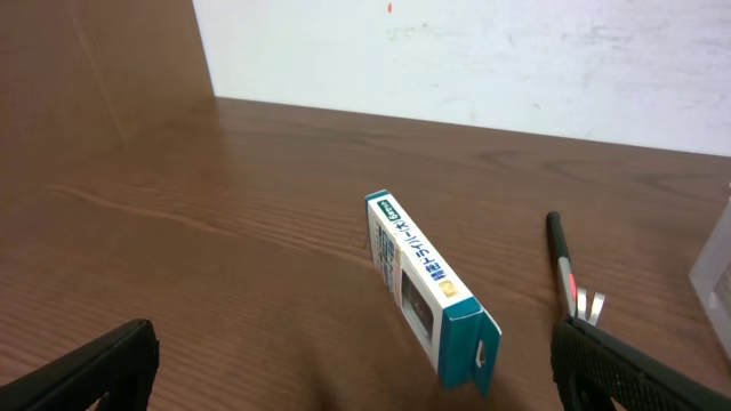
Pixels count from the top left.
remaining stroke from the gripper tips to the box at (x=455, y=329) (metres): 0.086
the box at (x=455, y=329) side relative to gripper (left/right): right
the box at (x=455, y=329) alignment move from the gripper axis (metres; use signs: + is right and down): 0.050, 0.082
